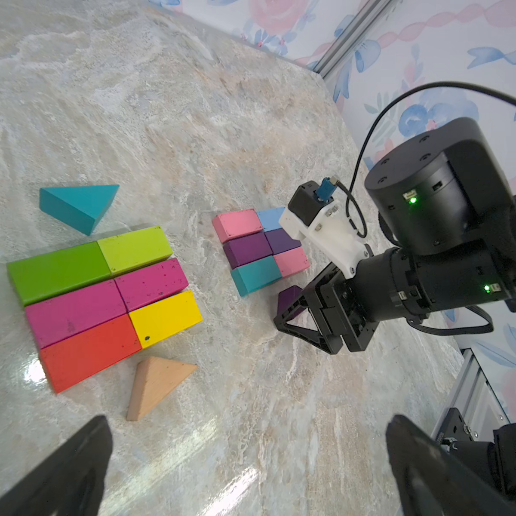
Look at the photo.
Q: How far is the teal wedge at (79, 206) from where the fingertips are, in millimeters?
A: roughly 207 mm
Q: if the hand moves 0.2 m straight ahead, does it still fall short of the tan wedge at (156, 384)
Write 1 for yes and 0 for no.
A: 0
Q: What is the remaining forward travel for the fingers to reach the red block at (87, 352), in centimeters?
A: roughly 9.5 cm
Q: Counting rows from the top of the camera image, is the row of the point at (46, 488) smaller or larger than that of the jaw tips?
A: larger
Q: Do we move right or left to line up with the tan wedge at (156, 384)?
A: left
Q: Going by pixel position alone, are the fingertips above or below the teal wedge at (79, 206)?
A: below
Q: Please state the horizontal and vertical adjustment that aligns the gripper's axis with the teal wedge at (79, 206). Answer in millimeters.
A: 133 mm to the left / 23 mm up
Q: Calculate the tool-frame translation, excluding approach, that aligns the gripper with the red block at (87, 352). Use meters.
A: 0.116 m to the left / 0.059 m down
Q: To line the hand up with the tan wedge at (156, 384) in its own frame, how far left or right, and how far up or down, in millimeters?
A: 69 mm to the left / 83 mm down
